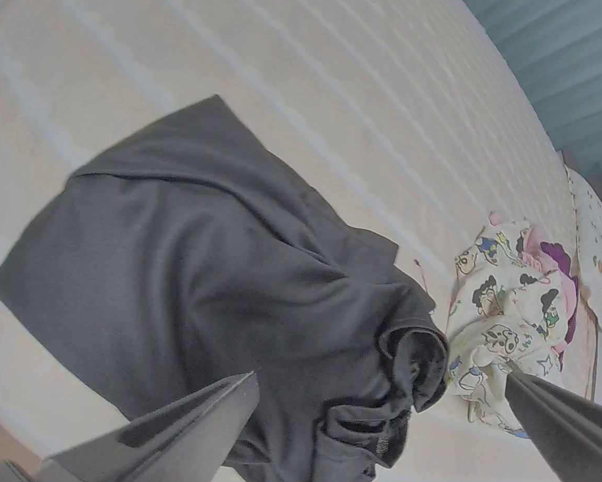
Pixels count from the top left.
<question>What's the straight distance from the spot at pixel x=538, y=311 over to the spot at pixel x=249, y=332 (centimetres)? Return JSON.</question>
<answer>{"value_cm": 32.7}</answer>
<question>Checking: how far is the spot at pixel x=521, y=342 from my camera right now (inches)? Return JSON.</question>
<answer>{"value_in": 7.9}</answer>
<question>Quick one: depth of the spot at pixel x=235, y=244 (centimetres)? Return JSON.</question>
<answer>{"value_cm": 15.7}</answer>
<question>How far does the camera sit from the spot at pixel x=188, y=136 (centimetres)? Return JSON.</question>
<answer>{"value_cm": 18.1}</answer>
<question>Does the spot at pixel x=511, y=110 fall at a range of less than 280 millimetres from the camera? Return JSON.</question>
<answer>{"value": false}</answer>
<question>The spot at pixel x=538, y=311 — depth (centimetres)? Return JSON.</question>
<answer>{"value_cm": 23.9}</answer>
